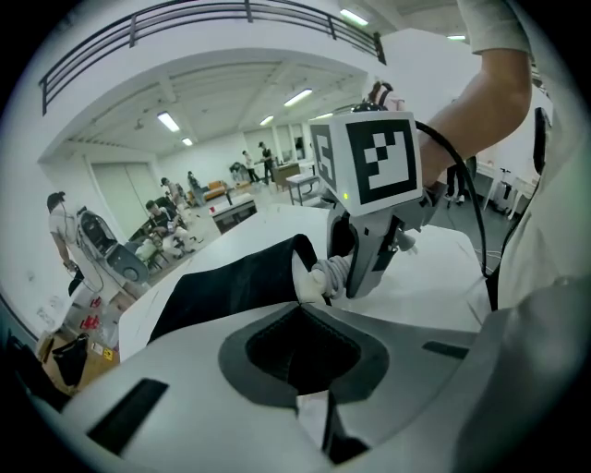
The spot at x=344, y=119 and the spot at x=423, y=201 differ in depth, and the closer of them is the spot at x=344, y=119.
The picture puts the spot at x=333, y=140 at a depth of 0.078 meters.
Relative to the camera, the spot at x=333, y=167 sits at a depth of 0.092 meters.
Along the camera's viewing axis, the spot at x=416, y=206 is 0.097 meters out.
